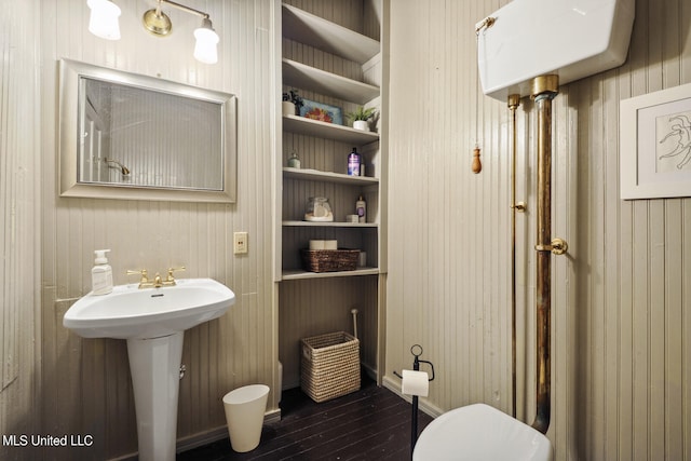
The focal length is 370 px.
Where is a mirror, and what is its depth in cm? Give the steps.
Position in the image: (145, 137)
Edges: (61, 118), (235, 159)
Span in pixels = sqrt((235 - 61)^2 + (159 - 118)^2) = 179 px
Physical span: about 68.6 cm
Depth = focal length * physical span / span in pixels = 370 * 68.6 / 179 = 141.8 cm
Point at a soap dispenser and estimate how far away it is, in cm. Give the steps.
Position in the image: (102, 273)
Edges: (102, 249), (102, 294)
Span in pixels = 294 - 249 = 45 px
Physical span: about 15.3 cm
Depth = focal length * physical span / span in pixels = 370 * 15.3 / 45 = 125.8 cm
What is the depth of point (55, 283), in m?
1.269
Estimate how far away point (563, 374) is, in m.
1.225
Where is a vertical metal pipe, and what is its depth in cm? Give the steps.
Position in the image: (542, 247)
Edges: (542, 432), (545, 76)
Span in pixels = sqrt((545 - 542)^2 + (432 - 76)^2) = 356 px
Physical span: about 115.5 cm
Depth = focal length * physical span / span in pixels = 370 * 115.5 / 356 = 120.0 cm
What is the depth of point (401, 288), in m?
1.843
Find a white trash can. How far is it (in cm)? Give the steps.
Position in the image: (245, 416)
Edges: (241, 452), (251, 384)
Span in pixels = sqrt((251 - 241)^2 + (452 - 384)^2) = 69 px
Physical span: about 26.8 cm
Depth = focal length * physical span / span in pixels = 370 * 26.8 / 69 = 143.7 cm
